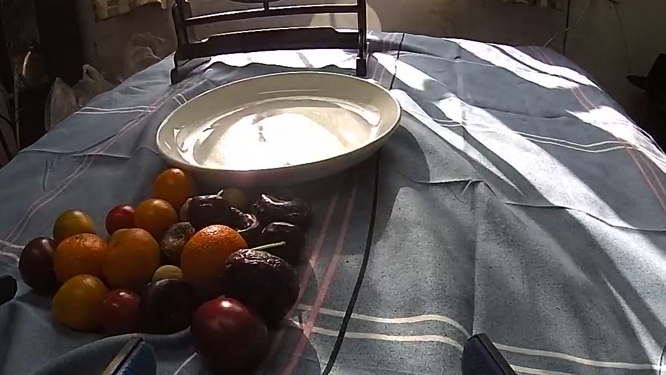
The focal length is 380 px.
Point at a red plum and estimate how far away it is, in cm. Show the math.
Pixel: (229, 334)
Endpoints: (206, 301), (253, 369)
Size in pixels = √((253 − 206)² + (369 − 301)²) = 83 px
Actual size ≈ 4.2 cm
Distance from the camera = focal length × actual size ÷ size in pixels = 380 × 4.2 ÷ 83 = 19.2 cm
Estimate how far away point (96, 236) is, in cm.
24.8
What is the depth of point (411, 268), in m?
0.23
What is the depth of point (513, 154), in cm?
35.4
